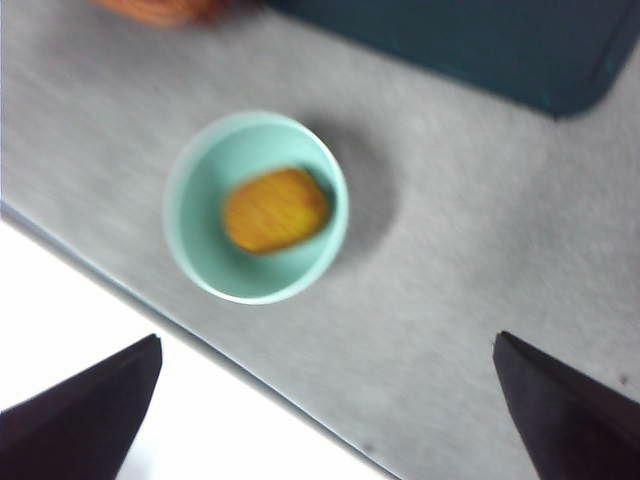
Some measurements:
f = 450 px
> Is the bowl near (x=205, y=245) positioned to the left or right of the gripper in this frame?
left
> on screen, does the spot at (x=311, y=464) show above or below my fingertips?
below
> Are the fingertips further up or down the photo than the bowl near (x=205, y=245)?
down
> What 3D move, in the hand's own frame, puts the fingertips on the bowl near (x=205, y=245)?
85 millimetres left; 44 millimetres down; 183 millimetres forward
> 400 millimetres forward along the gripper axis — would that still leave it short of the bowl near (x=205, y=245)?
no
